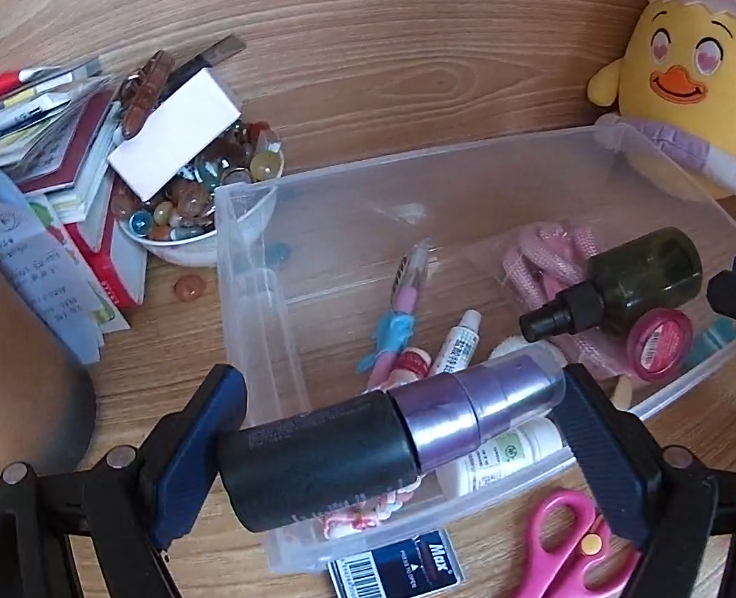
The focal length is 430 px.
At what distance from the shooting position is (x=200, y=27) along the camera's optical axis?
0.690 feet

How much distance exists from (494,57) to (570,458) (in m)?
0.294

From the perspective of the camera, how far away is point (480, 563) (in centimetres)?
15.3

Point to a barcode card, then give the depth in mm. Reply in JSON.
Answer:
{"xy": [394, 569], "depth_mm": 149}

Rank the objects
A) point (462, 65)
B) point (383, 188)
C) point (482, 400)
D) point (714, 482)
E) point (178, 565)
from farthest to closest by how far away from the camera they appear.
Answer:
point (462, 65)
point (383, 188)
point (178, 565)
point (482, 400)
point (714, 482)

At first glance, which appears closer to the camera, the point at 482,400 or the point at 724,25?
the point at 482,400

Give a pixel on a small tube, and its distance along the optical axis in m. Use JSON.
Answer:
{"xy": [460, 344], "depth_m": 0.198}

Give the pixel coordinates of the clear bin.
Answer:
[256,306]

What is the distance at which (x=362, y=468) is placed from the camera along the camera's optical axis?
8.9 cm

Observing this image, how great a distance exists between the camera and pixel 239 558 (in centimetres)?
15.8

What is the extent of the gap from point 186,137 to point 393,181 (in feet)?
0.363

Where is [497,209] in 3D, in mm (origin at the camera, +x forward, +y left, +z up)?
(247, -79, 54)

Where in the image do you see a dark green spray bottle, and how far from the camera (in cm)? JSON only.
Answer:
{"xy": [622, 286], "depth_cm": 16.4}

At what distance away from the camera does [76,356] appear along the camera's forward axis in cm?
20.6

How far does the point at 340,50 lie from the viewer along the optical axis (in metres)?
0.250

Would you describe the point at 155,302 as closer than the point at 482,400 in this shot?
No

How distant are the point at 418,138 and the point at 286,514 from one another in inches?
11.73

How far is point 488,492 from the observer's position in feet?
0.347

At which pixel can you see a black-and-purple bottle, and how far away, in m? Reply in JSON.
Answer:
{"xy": [394, 441], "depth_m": 0.091}

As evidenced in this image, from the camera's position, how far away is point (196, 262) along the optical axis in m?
0.232

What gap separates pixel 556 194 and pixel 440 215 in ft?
0.284

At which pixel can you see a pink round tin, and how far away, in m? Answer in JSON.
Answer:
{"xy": [660, 344], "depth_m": 0.154}

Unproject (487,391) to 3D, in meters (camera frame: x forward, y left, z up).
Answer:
(0.098, -0.029, -0.023)
